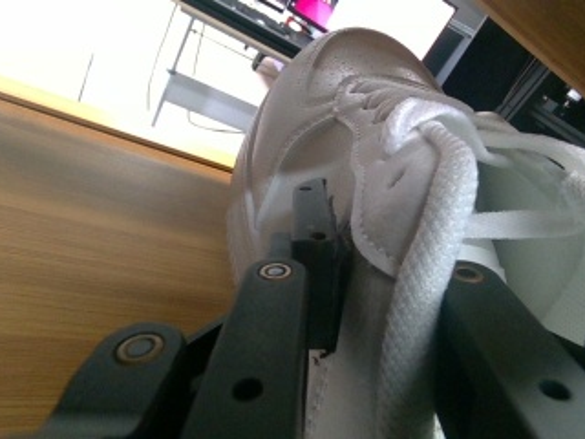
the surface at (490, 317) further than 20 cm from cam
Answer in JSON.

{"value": false}

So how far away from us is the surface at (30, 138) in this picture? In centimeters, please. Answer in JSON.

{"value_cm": 21.0}

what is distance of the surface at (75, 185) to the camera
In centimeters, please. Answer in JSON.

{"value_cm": 19.9}

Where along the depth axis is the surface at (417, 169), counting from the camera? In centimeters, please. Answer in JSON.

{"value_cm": 8.7}

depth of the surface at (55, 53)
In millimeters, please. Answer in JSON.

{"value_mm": 1579}

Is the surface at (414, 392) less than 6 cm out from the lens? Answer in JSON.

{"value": false}

